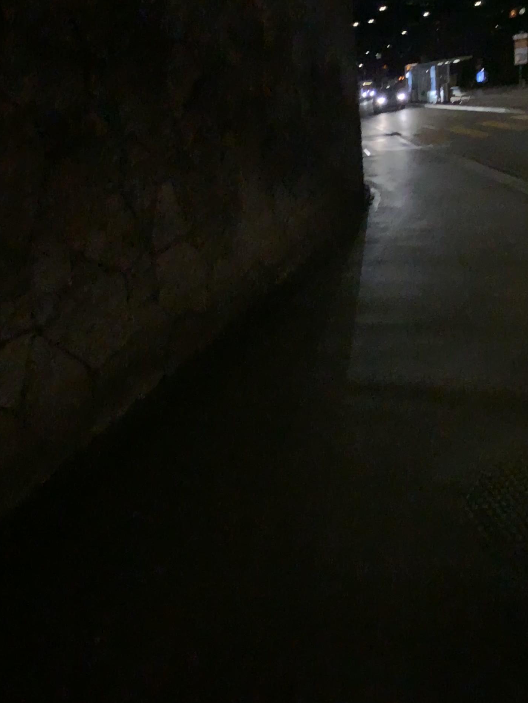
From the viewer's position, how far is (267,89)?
4631mm

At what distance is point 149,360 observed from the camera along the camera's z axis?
3.37 m

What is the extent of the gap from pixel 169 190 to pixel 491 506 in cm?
241

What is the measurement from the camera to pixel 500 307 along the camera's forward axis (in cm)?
401

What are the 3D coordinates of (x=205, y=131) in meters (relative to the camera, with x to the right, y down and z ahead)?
(-0.38, -1.44, 3.88)

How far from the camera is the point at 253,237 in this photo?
460cm

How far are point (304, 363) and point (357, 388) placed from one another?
1.52ft

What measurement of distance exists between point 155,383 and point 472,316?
210 centimetres

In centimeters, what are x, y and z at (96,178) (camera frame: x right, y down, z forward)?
(-81, -84, 288)

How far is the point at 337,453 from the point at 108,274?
56.8 inches

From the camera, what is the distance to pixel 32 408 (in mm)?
2557

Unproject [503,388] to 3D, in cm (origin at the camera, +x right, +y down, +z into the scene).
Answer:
(120, 19, 298)

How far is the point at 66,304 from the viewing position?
2.73 metres

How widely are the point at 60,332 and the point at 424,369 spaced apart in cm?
191

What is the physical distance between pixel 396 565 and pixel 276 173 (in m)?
3.67

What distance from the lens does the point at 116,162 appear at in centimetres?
301

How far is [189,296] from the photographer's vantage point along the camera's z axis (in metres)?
3.73

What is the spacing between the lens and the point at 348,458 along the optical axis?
257 cm
